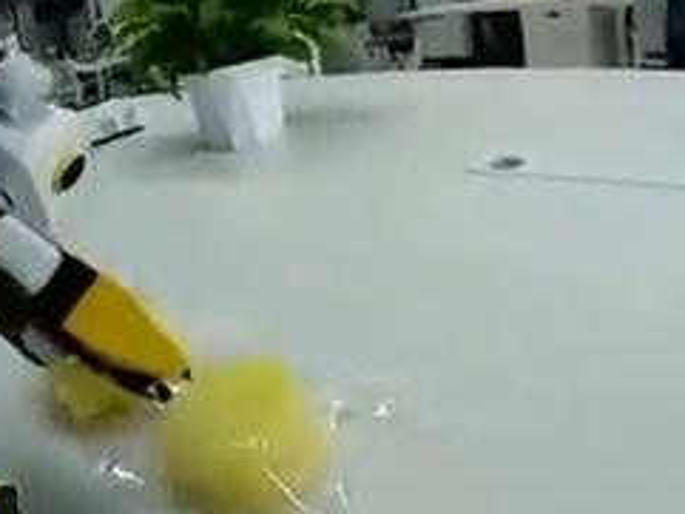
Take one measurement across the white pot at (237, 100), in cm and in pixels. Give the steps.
Real size ≈ 13.6 cm
Opposite edges: (197, 117), (283, 96)
Apparent size = √((283 − 197)² + (117 − 96)²) = 89 px
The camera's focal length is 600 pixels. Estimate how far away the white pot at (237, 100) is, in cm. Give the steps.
Distance from the camera = focal length × real size / apparent size = 600 × 13.6 / 89 = 91.7 cm
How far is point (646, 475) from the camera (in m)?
0.231
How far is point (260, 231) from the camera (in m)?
0.575
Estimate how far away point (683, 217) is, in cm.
46.6
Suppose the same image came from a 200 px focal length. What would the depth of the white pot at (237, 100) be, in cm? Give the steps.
Distance from the camera = focal length × real size / apparent size = 200 × 13.6 / 89 = 30.6 cm
